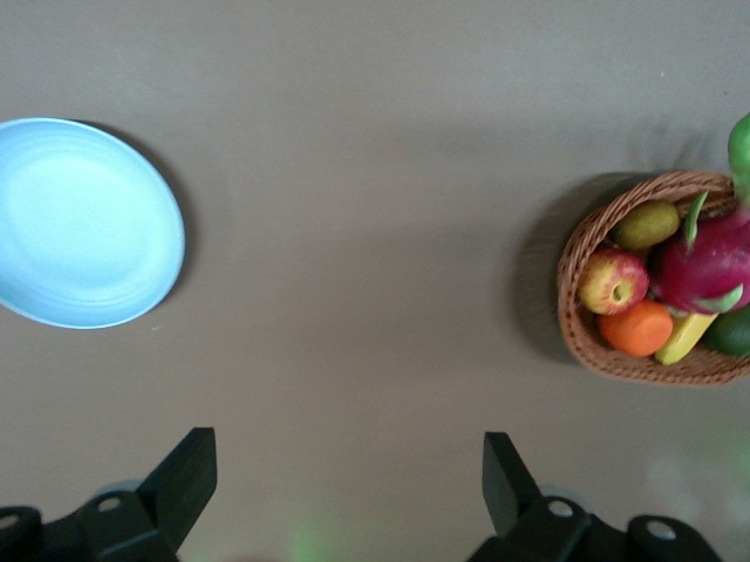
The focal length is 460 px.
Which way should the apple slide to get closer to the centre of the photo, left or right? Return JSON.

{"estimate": "left"}

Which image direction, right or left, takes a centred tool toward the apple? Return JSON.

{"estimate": "right"}

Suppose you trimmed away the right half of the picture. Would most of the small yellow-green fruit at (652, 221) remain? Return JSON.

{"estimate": "no"}

